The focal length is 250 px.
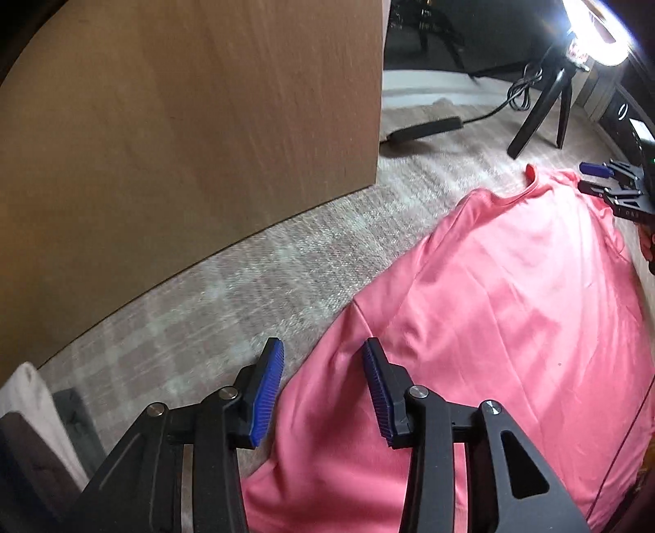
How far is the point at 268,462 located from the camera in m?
0.102

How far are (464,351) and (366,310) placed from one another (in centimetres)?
6.3

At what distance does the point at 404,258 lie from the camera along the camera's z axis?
0.468ft

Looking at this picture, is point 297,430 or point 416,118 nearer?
point 297,430

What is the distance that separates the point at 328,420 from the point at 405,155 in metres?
0.203

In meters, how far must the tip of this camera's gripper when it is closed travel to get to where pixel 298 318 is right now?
0.019

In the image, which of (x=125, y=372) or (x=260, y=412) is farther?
(x=125, y=372)

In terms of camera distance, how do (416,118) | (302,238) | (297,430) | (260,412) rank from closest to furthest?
(260,412), (297,430), (302,238), (416,118)

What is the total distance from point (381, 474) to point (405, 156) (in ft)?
0.737

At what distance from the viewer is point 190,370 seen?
0.127m

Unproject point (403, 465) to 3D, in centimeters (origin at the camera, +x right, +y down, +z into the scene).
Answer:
(4.0, 9.4, 9.6)

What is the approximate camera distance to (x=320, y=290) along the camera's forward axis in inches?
5.62

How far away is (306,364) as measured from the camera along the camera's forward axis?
121 mm

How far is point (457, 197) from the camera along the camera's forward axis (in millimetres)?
169

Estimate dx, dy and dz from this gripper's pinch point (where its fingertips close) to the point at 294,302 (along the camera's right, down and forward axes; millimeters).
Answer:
(-17, -21, 10)

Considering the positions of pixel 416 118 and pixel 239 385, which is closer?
pixel 239 385

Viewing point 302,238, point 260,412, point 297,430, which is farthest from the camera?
point 302,238

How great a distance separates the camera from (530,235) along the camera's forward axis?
0.148m

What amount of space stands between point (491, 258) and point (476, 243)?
1.4cm

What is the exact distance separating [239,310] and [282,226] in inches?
2.42

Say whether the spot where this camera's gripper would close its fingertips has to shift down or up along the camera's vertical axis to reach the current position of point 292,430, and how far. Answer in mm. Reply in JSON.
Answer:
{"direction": "down", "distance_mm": 41}

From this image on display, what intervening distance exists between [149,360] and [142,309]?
1.44 inches

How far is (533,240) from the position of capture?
0.479ft

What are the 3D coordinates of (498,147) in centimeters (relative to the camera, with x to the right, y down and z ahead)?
(19.8, -14.7, 20.6)

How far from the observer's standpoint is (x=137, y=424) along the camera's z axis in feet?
0.171

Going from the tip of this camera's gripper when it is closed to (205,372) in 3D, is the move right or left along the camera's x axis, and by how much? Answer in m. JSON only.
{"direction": "left", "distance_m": 0.068}

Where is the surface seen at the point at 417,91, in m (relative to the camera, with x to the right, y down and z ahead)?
(0.122, -0.242, 0.246)
